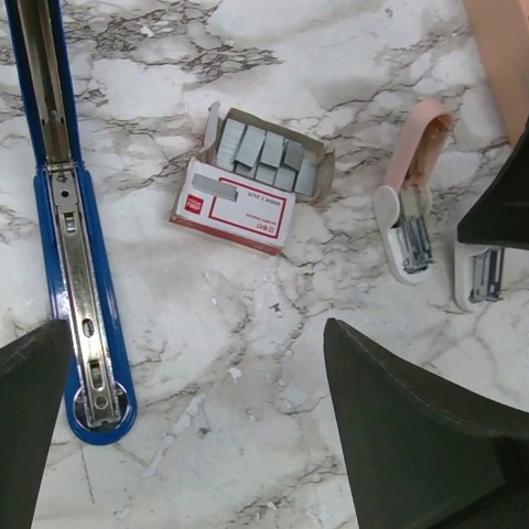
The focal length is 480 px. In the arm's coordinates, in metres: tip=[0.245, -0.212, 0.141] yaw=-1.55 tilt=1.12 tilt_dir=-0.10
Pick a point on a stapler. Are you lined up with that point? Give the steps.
Stapler: pixel (99, 388)
Where the gripper would land if it went straight down: (151, 354)
Gap right in the image ≈ -0.028 m
Gap up in the image ≈ -0.018 m
Image right, in the arm's axes = (cos(yaw), sin(yaw)) = (cos(-1.55), sin(-1.55)) = (0.021, -1.000)
Image up, in the arm's axes = (-sin(yaw), cos(yaw)) = (1.000, 0.021)
Move = gap right × image right + gap up × image up = -0.028 × (0.021, -1.000) + (-0.018) × (1.000, 0.021) = (-0.019, 0.028) m
New position = tip + move = (0.245, -0.212) + (-0.019, 0.028) = (0.226, -0.184) m
Distance to move = √((-0.019)² + 0.028²) = 0.034 m
Lined up (within 0.02 m)? 0.034 ≥ 0.02, so no
